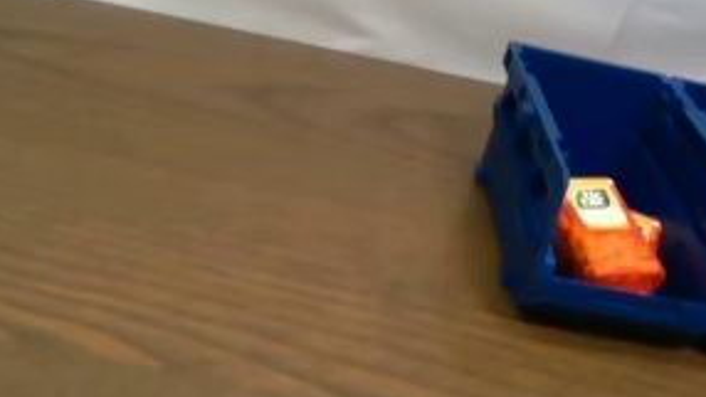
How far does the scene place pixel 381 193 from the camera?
0.464 m

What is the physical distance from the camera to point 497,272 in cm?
42.5

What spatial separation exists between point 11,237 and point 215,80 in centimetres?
21.1

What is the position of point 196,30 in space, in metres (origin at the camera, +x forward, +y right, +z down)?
(0.593, -0.118, -0.126)

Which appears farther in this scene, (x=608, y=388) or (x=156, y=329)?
(x=608, y=388)

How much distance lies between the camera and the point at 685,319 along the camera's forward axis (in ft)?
1.243

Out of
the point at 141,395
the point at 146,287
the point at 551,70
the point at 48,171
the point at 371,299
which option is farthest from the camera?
the point at 551,70

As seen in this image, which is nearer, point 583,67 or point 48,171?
point 48,171

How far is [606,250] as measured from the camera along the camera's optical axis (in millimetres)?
386

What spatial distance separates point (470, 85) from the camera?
2.023 ft

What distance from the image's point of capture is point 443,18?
0.594m

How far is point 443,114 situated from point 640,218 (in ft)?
0.626

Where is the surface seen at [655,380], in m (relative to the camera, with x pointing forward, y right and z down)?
(0.382, 0.139, 0.084)

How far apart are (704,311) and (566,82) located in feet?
0.527

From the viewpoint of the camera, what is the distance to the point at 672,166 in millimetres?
447

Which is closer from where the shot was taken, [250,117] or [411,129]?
[250,117]

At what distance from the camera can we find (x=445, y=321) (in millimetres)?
383

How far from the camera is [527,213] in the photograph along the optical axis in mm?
394

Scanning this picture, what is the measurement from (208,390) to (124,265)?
0.082 m

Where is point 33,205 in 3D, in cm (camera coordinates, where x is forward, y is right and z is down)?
(38.2, -15.7, 0.4)

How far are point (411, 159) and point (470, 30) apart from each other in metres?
0.146

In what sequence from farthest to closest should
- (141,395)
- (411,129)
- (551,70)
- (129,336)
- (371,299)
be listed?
(411,129), (551,70), (371,299), (129,336), (141,395)

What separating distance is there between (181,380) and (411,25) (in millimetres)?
364
